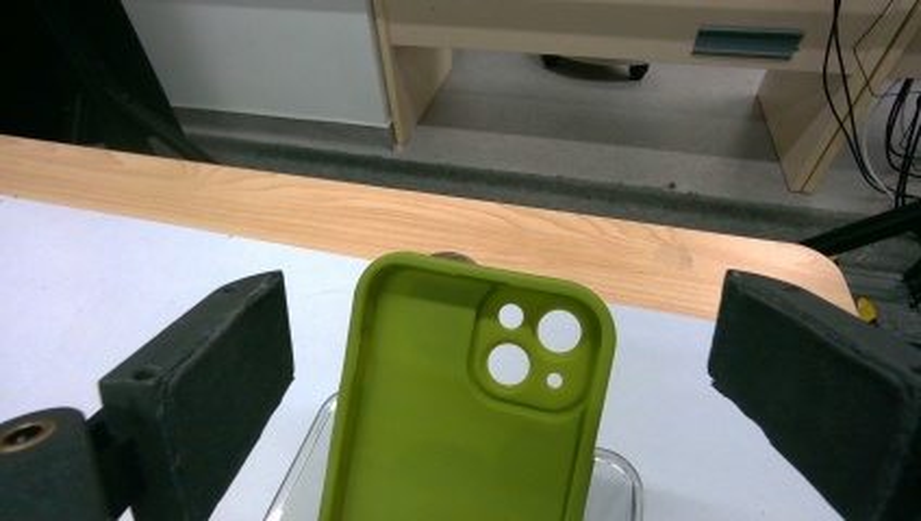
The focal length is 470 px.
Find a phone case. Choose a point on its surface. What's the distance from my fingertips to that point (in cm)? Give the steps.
Where the fingertips would meet: pixel (496, 287), depth ≈ 11.2 cm
Phone case: pixel (481, 350), depth ≈ 14.3 cm
Forward = object depth − fingertip depth = 14.3 − 11.2 = 3.1 cm
Right of the fingertips ≈ -0.2 cm
Down from the fingertips ≈ 2.1 cm
Total distance = √(forward² + right² + down²) = √(3.1² + (-0.2)² + 2.1²) = 3.7 cm
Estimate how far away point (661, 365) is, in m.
0.24
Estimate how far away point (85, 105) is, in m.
1.26
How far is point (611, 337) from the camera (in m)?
0.13
